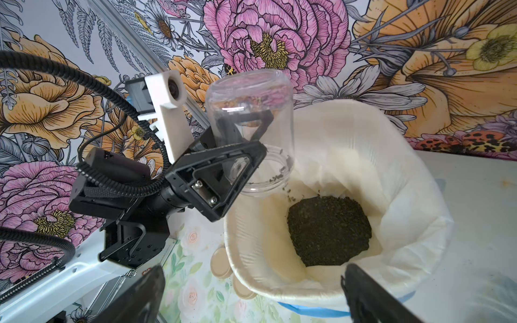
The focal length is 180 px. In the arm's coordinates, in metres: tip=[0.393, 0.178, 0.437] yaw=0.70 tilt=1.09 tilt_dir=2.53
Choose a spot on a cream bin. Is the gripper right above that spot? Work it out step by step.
Cream bin: pixel (252, 281)
Going straight down, the gripper lands at: (309, 283)
Gap right in the picture ≈ -0.067 m
Gap up in the picture ≈ 0.001 m
Picture right, in the arm's axes = (cos(yaw), sin(yaw)) = (cos(0.70), sin(0.70)) = (0.765, 0.644)
Picture up, in the arm's axes = (-sin(yaw), cos(yaw)) = (-0.644, 0.765)
Move = gap right · picture right + gap up · picture up = -0.067 · (0.765, 0.644) + 0.001 · (-0.644, 0.765) = (-0.052, -0.042) m
Goal = tip + move = (0.393, 0.178) + (-0.052, -0.042) = (0.341, 0.136) m
Distance to move = √((-0.052)² + (-0.042)²) = 0.067 m
Lined up (within 0.02 m)? 0.067 ≥ 0.02, so no
